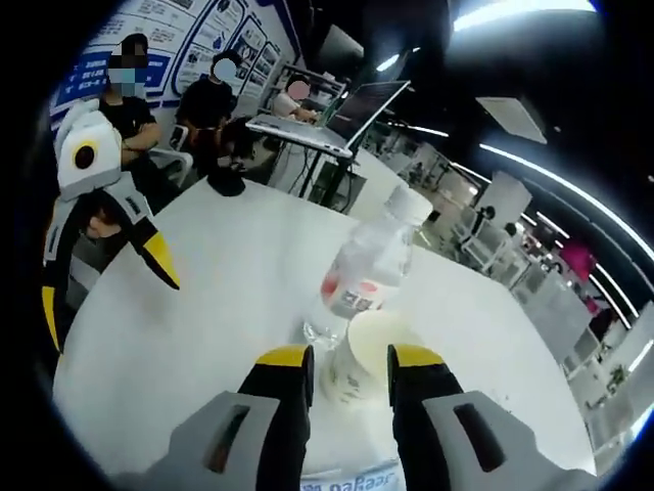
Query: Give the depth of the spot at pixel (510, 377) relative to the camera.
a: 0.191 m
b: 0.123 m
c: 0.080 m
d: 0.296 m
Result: d
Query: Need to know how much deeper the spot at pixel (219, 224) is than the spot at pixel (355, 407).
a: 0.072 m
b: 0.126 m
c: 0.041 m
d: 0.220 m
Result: b
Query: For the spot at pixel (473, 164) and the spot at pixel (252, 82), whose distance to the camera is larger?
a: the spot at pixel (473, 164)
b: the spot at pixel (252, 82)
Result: a
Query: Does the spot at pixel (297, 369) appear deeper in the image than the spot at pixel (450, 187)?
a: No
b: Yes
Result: a
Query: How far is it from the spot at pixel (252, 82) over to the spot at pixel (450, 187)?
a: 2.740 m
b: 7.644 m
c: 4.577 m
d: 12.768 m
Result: c
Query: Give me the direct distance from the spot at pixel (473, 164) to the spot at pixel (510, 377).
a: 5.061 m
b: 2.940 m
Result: a
